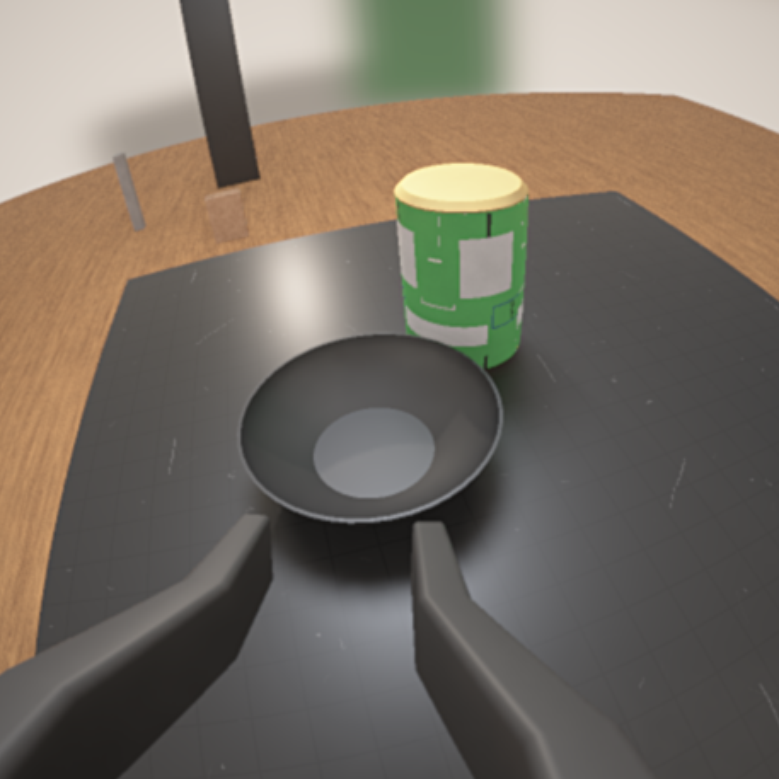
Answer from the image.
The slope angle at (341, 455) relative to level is 0°.
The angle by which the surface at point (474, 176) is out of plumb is 90°.
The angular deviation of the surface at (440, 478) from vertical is 58°.
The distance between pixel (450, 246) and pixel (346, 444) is 4.6in.
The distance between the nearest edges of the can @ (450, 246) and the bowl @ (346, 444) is 0.4in.
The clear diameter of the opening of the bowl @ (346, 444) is 5.0in.
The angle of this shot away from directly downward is 49°.
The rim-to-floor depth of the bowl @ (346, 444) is 1.1in.
